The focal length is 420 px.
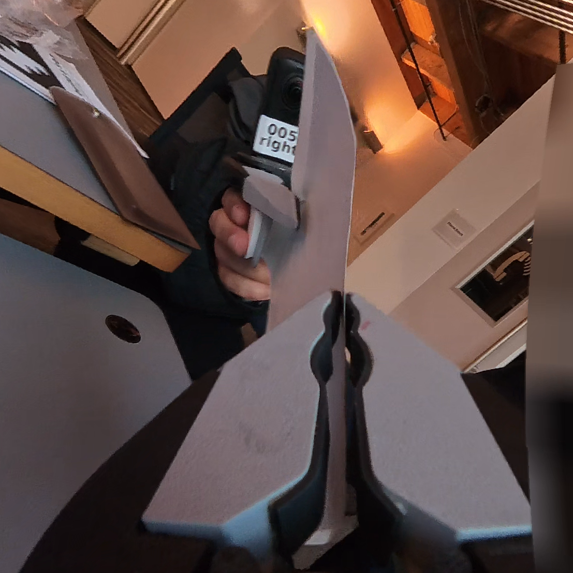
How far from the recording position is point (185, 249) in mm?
493

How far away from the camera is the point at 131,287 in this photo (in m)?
0.567

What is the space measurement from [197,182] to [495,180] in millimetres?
2543

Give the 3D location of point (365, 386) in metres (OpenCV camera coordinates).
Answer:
(0.018, 0.023, 0.088)

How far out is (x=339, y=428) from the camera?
13.3cm

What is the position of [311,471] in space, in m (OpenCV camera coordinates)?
(0.005, 0.033, 0.069)

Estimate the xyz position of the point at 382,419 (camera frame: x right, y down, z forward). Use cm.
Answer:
(2.0, 2.7, 7.8)

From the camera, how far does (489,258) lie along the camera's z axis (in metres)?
2.624

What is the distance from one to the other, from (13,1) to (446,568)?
0.675 m

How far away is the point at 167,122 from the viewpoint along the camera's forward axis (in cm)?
120.0

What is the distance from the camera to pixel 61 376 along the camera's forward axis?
1.034 ft

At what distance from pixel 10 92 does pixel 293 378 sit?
48.9 centimetres

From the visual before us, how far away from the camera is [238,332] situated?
81.7cm

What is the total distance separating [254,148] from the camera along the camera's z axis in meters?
0.372

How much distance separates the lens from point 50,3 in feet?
1.957
